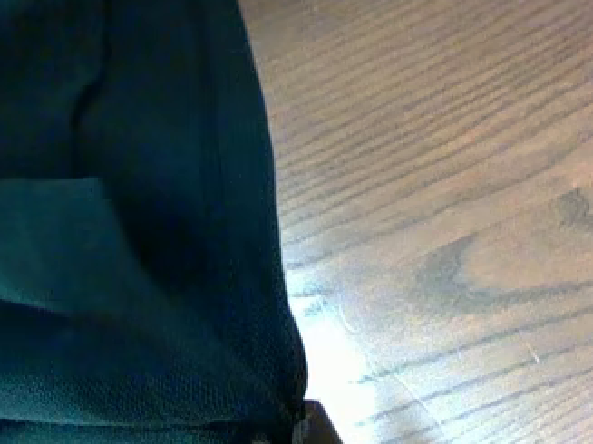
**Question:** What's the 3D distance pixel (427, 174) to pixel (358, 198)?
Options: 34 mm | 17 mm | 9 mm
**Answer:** 34 mm

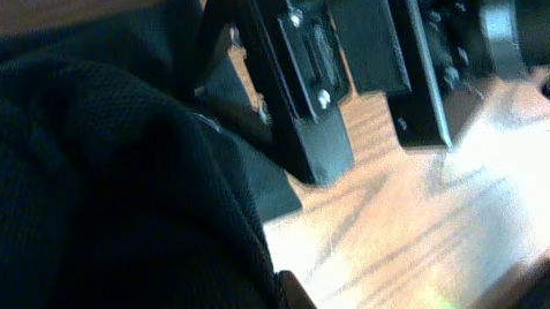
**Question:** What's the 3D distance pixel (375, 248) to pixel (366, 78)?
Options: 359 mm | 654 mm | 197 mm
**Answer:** 197 mm

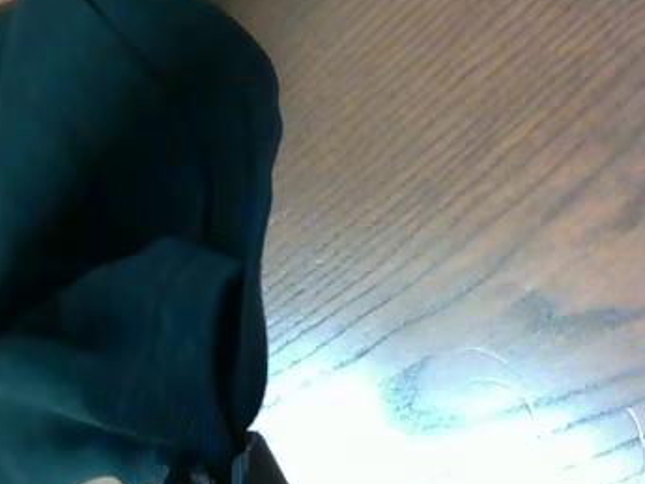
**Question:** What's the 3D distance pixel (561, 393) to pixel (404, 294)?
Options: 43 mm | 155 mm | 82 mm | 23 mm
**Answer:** 82 mm

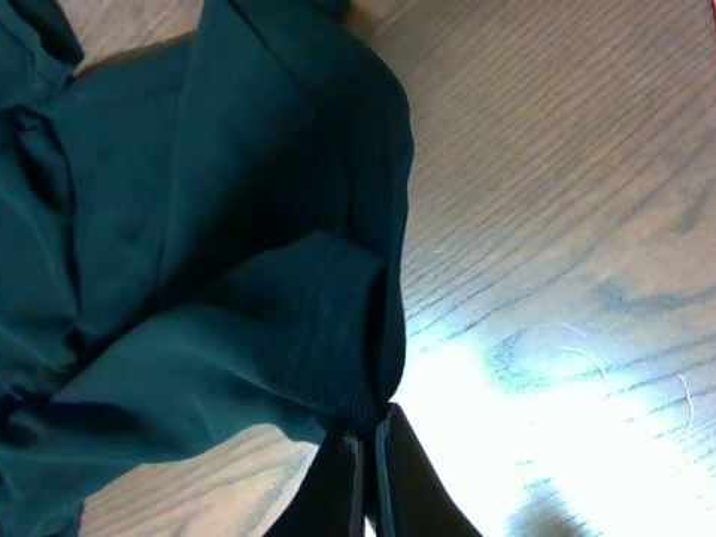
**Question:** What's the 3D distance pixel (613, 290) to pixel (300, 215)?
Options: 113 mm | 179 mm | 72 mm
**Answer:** 179 mm

